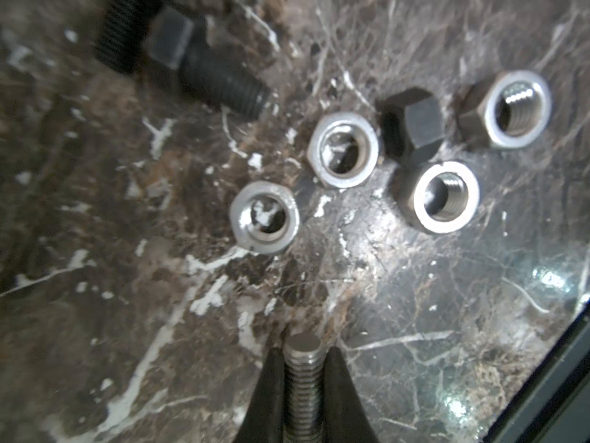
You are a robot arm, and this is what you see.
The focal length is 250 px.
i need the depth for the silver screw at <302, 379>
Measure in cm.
8.1 cm
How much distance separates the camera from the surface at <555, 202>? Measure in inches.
3.8 in
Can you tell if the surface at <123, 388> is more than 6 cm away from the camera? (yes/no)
yes
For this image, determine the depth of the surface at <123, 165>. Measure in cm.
9.6 cm
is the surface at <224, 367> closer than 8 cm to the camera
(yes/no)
no
